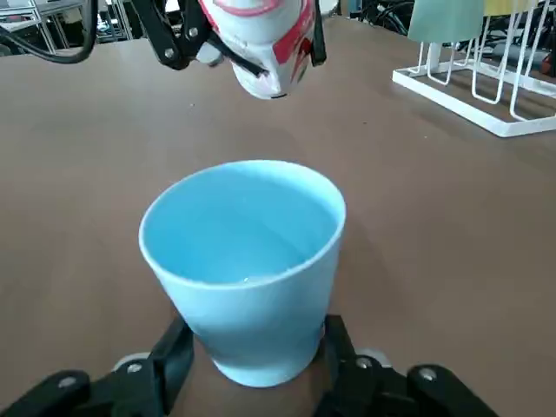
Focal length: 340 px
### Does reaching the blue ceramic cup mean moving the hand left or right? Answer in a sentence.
Measured against the claw, the blue ceramic cup lies left.

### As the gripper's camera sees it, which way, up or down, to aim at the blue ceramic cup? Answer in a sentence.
Pointing the TCP at the blue ceramic cup means moving it in the image up.

